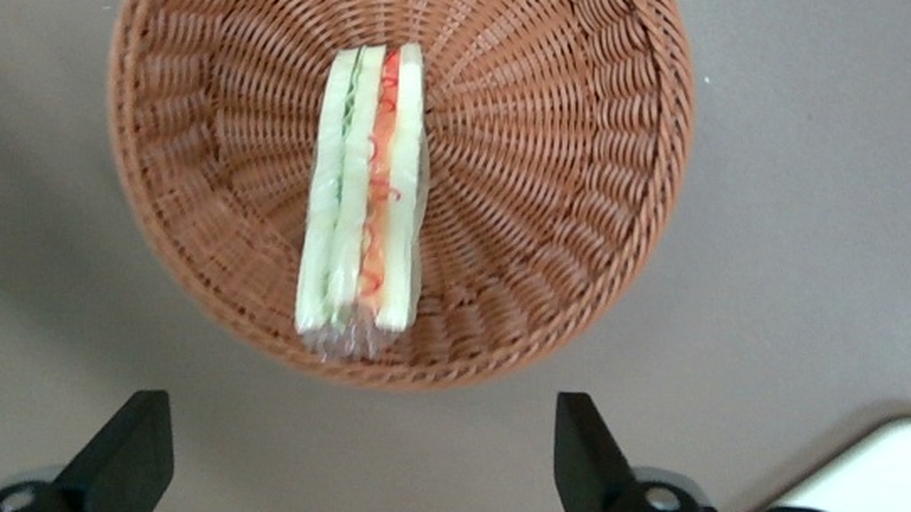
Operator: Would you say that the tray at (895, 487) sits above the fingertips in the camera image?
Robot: no
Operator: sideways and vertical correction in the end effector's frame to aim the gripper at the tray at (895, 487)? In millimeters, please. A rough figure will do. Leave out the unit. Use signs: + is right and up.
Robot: 324, -180
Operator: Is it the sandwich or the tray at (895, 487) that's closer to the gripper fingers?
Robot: sandwich
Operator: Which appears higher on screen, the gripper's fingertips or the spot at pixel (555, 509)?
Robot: the gripper's fingertips
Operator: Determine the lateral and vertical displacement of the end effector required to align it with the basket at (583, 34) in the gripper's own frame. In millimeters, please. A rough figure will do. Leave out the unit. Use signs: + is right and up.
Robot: 102, 104
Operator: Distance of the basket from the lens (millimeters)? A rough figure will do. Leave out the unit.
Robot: 349
